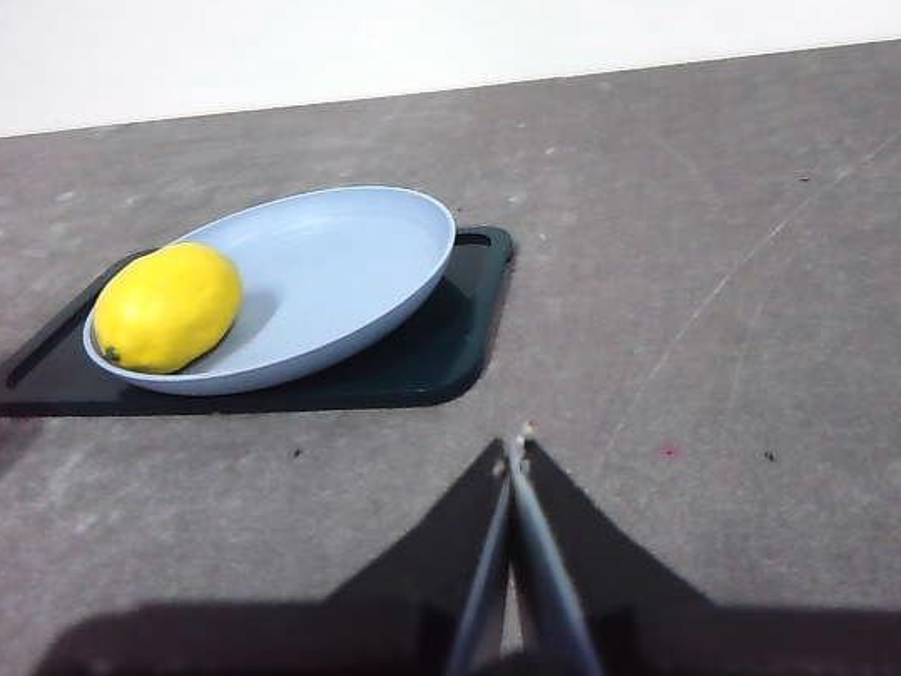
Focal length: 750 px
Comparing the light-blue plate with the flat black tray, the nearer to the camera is the flat black tray.
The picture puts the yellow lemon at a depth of 355 millimetres.
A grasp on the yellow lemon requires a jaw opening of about 75 millimetres.
